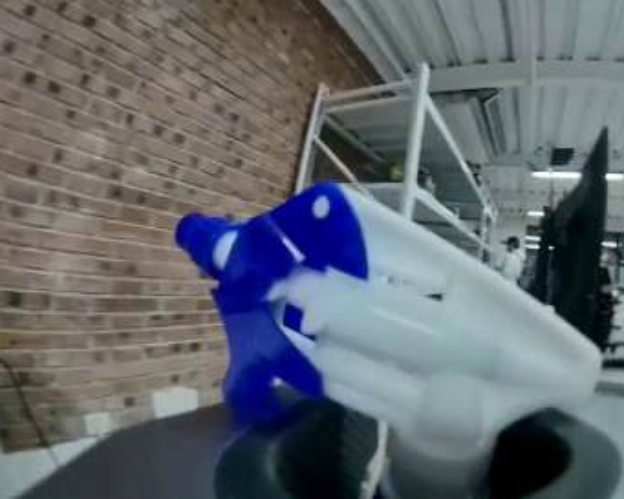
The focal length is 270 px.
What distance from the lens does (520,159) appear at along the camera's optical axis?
248.9 cm

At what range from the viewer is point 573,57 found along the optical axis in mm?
1175

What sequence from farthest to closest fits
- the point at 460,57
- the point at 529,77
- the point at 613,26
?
the point at 460,57 > the point at 529,77 > the point at 613,26

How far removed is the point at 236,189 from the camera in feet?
3.758

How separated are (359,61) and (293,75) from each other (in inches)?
25.09

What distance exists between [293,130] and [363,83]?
2.457 ft

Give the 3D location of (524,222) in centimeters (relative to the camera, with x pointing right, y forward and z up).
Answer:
(260.0, 273.1, 32.5)

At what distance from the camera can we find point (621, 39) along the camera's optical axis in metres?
0.777

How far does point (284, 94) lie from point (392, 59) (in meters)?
0.928

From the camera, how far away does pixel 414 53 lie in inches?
73.89

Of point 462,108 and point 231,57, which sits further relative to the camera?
point 462,108

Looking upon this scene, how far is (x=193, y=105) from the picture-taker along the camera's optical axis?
95.1 cm

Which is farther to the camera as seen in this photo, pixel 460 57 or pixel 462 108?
pixel 462 108

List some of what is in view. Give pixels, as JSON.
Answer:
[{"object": "bottle", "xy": [410, 322]}]

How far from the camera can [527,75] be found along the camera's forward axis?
1.433m

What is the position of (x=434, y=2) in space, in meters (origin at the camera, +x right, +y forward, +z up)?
(0.692, 1.322, 1.681)

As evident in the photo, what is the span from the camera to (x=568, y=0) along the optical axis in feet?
2.677

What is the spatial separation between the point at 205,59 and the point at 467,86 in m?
1.928
